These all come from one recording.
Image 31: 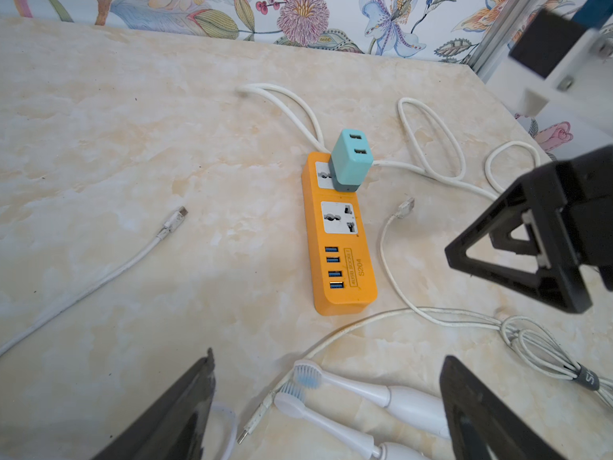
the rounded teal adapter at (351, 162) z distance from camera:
9.4 inches.
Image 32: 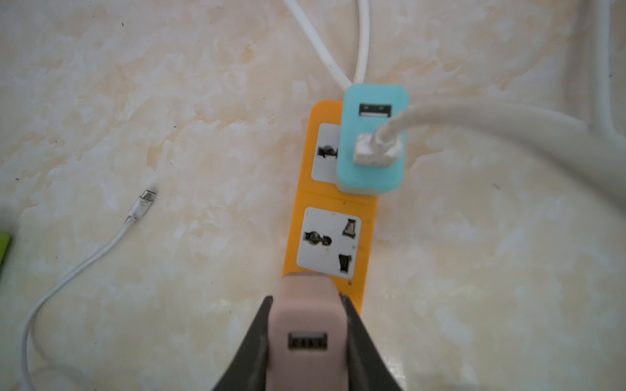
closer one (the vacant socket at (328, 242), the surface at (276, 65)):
The vacant socket at (328, 242).
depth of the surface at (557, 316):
5.3 inches.
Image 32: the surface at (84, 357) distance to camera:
7.4 inches.
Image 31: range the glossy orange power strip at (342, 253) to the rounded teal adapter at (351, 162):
3.1 inches.
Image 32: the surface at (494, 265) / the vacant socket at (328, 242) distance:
4.4 inches.
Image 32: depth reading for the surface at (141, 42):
7.9 inches.
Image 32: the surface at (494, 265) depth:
5.6 inches.
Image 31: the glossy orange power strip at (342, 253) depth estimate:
9.3 inches.
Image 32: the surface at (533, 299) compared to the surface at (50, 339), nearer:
The surface at (533, 299).
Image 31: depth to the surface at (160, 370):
7.8 inches.
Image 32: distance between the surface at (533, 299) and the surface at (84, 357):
13.5 inches.
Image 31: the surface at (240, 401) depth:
7.8 inches.
